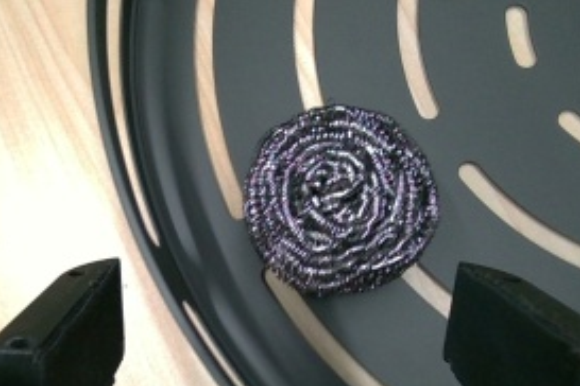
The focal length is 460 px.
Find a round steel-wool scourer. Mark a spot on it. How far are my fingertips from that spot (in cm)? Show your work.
Where the fingertips would meet: pixel (275, 279), depth ~ 11.2 cm
Round steel-wool scourer: pixel (340, 211), depth ~ 13.2 cm
Ahead = object depth - fingertip depth = 13.2 - 11.2 = 2.0 cm
Right of the fingertips ~ 2.0 cm
Down from the fingertips ~ -1.8 cm
Distance = sqrt(ahead**2 + right**2 + down**2) = sqrt(2.0**2 + 2.0**2 + (-1.8)**2) = 3.4 cm
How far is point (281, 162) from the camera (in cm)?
14.0
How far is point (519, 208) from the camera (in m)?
0.166
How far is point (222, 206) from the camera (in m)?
0.177
